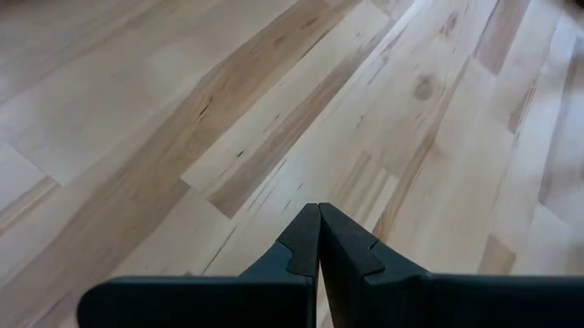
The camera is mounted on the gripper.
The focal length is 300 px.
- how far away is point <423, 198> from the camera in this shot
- Somewhere near 25.0 cm.
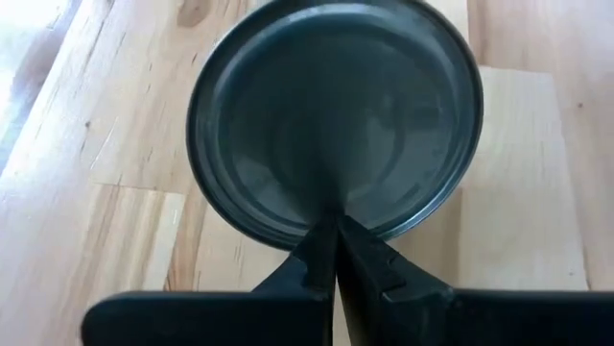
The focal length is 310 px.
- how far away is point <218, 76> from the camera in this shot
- Somewhere near 10.6 cm.
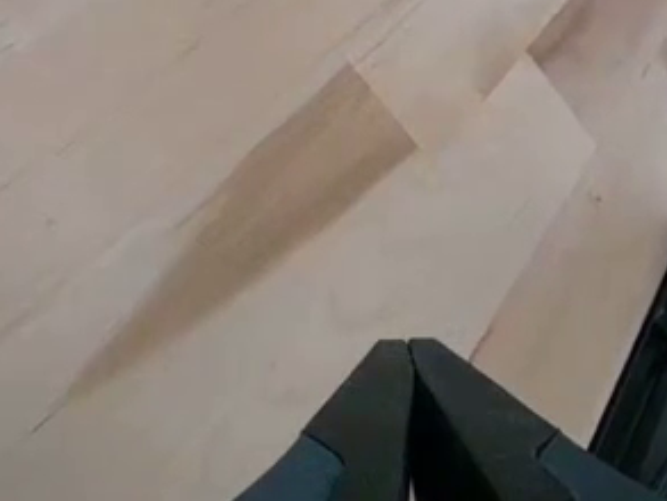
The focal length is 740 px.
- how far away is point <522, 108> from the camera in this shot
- Somewhere near 24.6 cm.
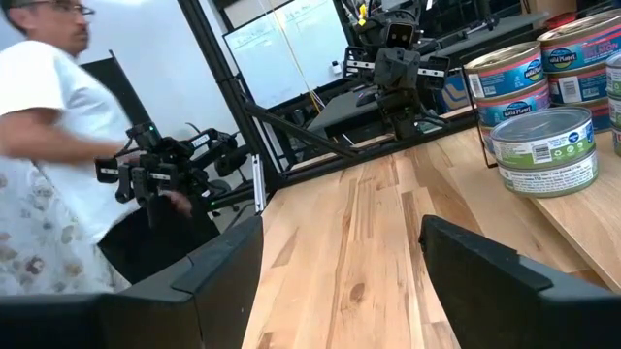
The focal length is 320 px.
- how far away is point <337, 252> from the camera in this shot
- Somewhere near 45.3 cm.
